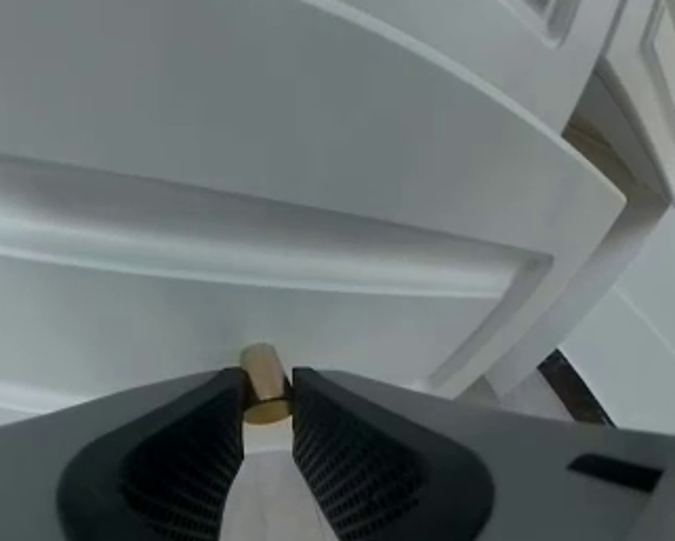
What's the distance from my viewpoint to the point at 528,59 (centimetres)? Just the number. 13.7
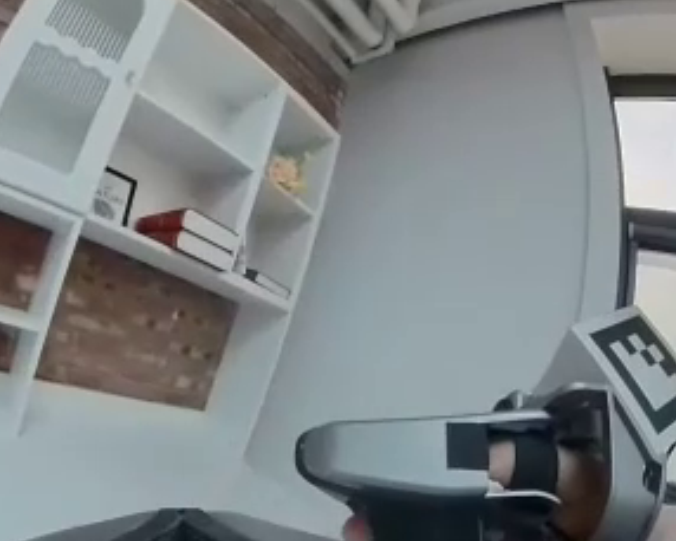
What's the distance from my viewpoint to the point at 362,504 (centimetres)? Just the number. 14.4
